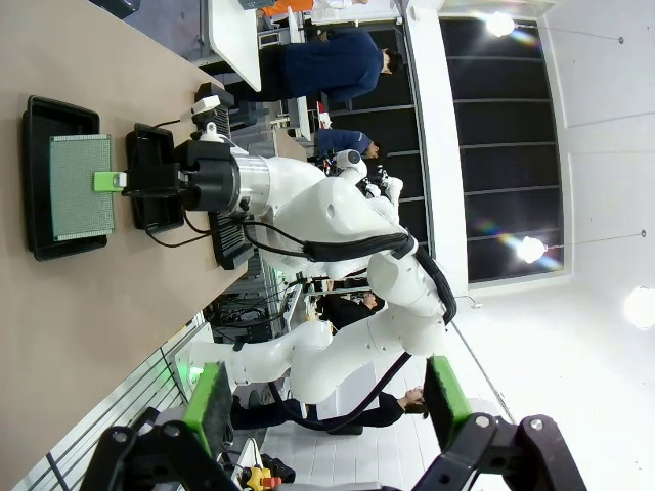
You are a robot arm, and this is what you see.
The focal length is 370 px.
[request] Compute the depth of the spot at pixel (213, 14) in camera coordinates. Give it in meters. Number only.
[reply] 1.0
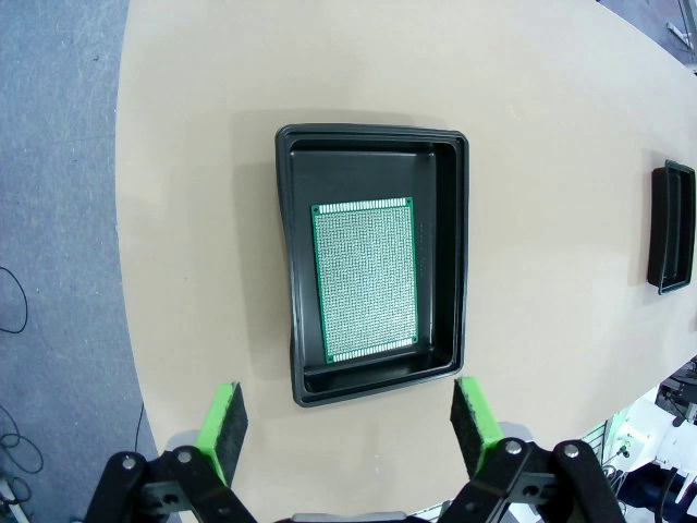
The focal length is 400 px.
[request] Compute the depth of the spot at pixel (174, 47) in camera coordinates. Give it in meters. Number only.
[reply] 0.2
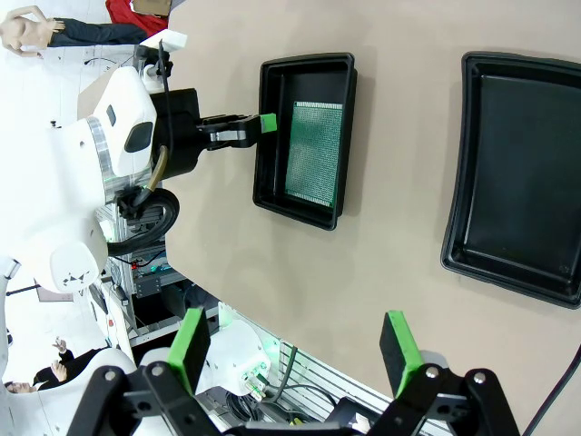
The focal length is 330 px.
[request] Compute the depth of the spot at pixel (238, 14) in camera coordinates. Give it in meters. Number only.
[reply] 0.4
